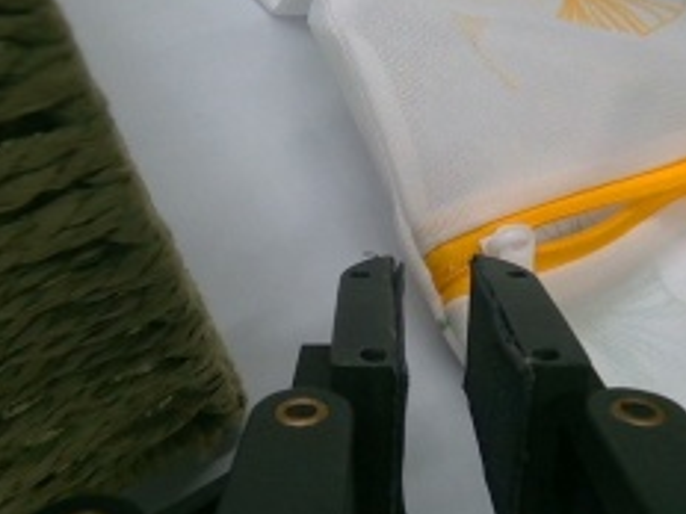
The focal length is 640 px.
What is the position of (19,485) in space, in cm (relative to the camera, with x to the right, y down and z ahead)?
(-5.3, 3.8, 10.6)

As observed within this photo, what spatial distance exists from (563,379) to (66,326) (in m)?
0.06

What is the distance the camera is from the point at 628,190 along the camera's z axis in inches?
5.93

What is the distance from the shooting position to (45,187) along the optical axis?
0.228 ft

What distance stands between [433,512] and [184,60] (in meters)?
0.16

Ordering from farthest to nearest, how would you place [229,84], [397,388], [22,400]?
[229,84] > [22,400] > [397,388]

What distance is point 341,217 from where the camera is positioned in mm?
164

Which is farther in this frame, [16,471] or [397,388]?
[16,471]

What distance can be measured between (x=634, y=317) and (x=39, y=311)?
118mm

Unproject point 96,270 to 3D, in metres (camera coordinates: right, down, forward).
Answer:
(-0.031, 0.002, 0.081)

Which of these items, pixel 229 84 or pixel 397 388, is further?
pixel 229 84

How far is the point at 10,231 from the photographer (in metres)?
0.07

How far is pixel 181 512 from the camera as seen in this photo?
0.202 feet

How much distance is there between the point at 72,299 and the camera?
8.3 centimetres

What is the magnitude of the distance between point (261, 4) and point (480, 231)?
0.439 feet

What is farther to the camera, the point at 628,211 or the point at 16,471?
the point at 628,211

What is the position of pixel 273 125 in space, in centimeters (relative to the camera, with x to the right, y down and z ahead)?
(-2.0, -3.8, 18.6)

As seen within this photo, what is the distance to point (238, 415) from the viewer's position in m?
0.13

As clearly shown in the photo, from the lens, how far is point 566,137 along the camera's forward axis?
148 millimetres

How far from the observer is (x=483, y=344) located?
86mm

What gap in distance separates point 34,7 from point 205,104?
0.14 meters

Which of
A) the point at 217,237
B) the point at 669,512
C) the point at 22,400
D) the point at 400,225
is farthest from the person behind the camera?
the point at 217,237

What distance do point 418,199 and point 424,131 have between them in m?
0.02
